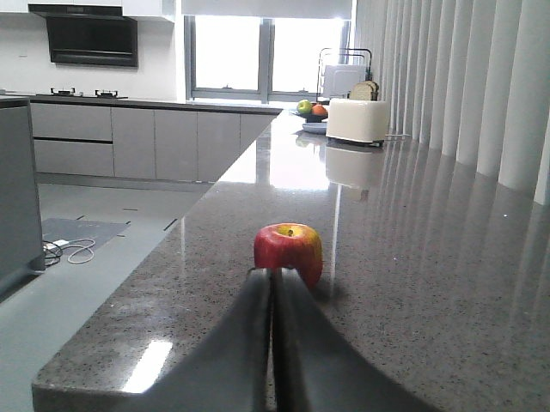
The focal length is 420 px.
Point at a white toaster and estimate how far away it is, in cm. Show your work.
Pixel: (356, 121)
Edge pixels: (326, 119), (387, 123)
Span in the image = √((387 - 326)² + (123 - 119)²) = 61 px
Physical span ≈ 23.8 cm
Depth = focal length × physical span / span in the image = 420 × 23.8 / 61 = 163.9 cm
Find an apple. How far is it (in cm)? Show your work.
Pixel: (288, 249)
Edge pixels: (254, 238), (322, 260)
Span in the image = √((322 - 254)² + (260 - 238)²) = 71 px
Physical span ≈ 7.3 cm
Depth = focal length × physical span / span in the image = 420 × 7.3 / 71 = 43.2 cm
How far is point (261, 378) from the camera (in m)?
0.07
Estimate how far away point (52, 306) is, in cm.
202.5
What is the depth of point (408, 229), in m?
0.65
